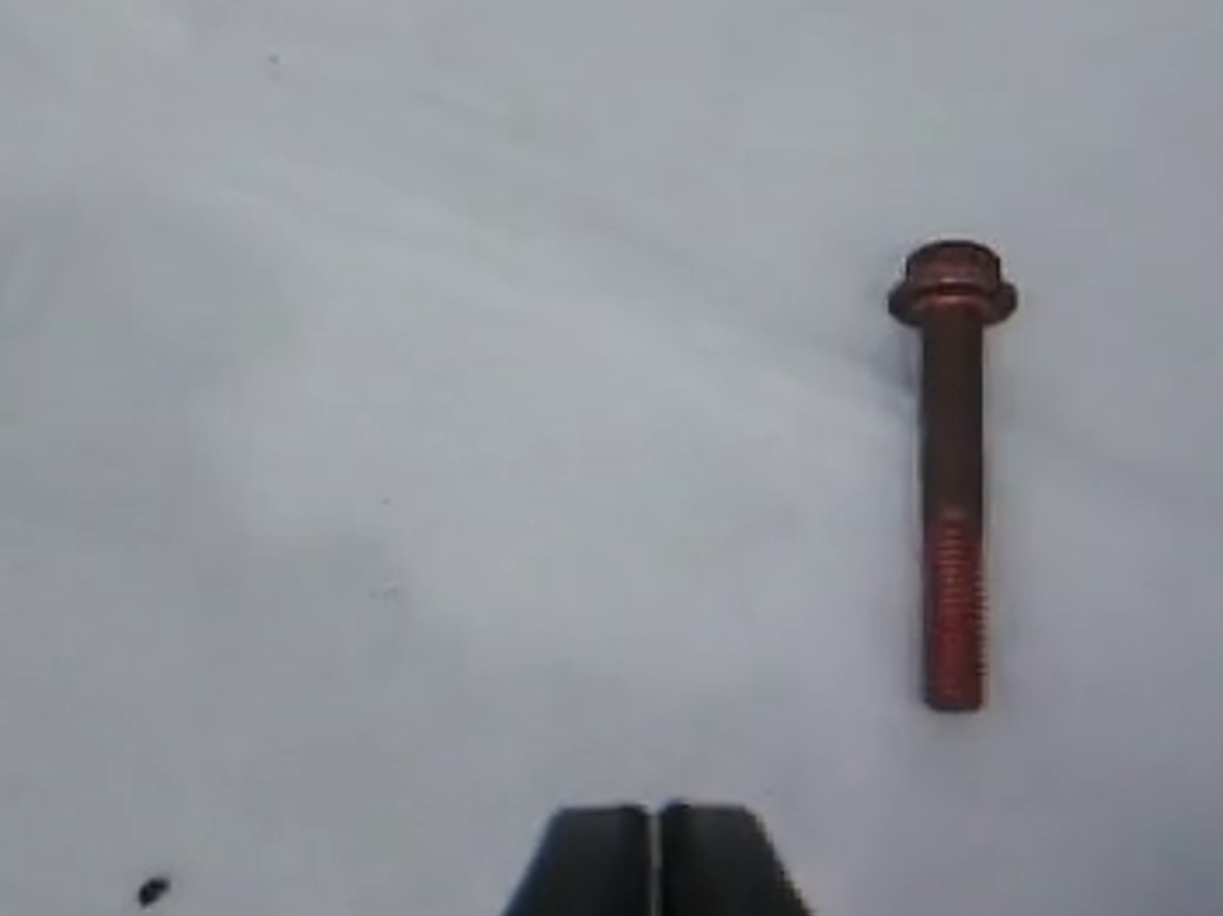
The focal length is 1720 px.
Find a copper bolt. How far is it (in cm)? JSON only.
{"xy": [949, 485], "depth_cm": 27.5}
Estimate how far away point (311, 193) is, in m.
0.30
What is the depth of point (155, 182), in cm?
29.7
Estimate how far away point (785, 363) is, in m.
0.29
